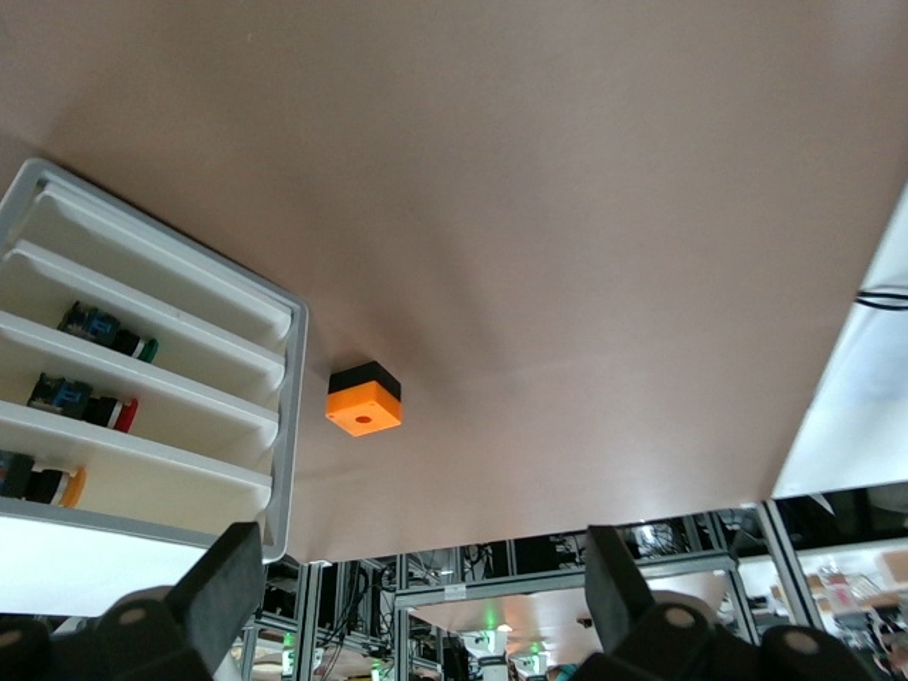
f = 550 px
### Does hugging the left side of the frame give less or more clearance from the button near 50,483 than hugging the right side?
less

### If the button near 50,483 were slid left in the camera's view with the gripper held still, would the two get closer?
no

